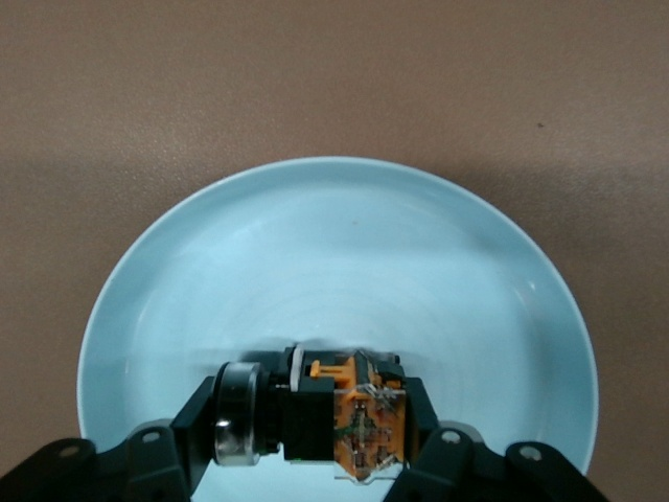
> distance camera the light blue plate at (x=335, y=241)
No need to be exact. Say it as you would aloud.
Fifteen centimetres.
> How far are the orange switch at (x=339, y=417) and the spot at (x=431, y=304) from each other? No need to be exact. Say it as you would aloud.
Five centimetres.
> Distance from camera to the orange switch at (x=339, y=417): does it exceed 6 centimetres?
Yes.
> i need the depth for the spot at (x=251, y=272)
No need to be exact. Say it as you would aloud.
Fifteen centimetres.
